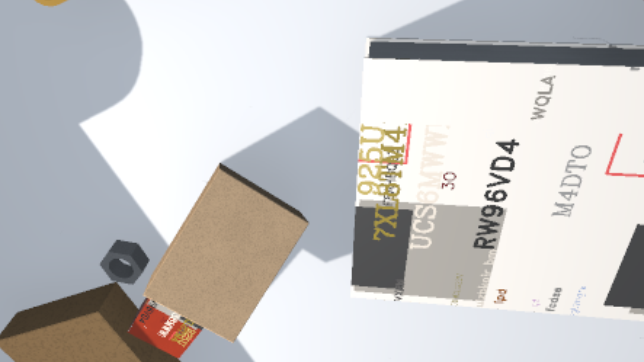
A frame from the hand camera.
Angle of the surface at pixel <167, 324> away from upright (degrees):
90
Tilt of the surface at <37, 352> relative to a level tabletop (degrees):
0
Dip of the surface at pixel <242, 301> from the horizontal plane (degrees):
29
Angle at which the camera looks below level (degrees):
59
